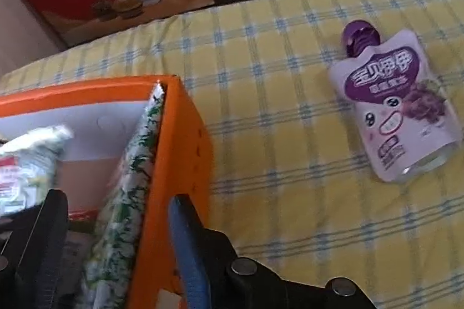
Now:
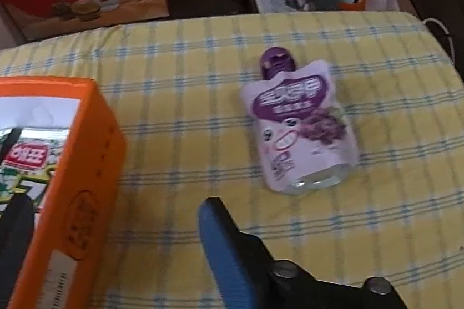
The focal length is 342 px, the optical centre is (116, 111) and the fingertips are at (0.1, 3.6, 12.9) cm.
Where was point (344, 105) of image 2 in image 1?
[436, 77]
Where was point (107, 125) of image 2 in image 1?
[196, 126]
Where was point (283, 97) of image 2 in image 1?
[377, 74]
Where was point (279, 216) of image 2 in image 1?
[391, 209]
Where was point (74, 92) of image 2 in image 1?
[151, 93]
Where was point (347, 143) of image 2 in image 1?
[450, 118]
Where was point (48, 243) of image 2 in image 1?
[153, 281]
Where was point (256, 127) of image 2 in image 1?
[354, 111]
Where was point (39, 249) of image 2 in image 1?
[144, 288]
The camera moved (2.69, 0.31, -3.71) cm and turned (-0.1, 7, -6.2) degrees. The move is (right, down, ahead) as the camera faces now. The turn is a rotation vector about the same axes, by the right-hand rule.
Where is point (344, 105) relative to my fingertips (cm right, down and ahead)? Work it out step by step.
In image 1: (436, 77)
Lens distortion: too large to triangulate
Estimated depth ≈ 23.4 cm
Right of the camera ≈ 18.6 cm
Down from the camera ≈ -0.4 cm
Offset = (right, down, depth) - fingertips = (18.6, -0.4, 23.4) - (0.1, 3.6, 12.9) = (18.5, -4.0, 10.5) cm
Between the fingers? no
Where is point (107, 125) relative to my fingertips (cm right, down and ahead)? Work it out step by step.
In image 1: (196, 126)
Lens distortion: small
With the camera's turn undone = (196, 126) rotated by (0.1, -7, 6.2) degrees = (151, 131)
Disparity in x = 151 - 107 = 44 px
Pixels from centre = 151 - 116 = 35 px
Depth = (focal length × move right - pixels from centre × move ahead) / disparity = (342 × 2.69 - 35 × (-3.71)) / 44 = (919.98 - (-129.85)) / 44 = 1049.83 / 44 = 23.9 cm
Right of the camera = (x - centre x) × depth / focal length = (107 - 116) × 23.9 / 342 = -0.6 cm
Down from the camera = (y - centre y) × depth / focal length = (125 - 111) × 23.9 / 342 = 1.0 cm
Offset = (right, down, depth) - fingertips = (-0.6, 1.0, 23.9) - (0.1, 3.6, 12.9) = (-0.7, -2.6, 11.0) cm
Between the fingers? no
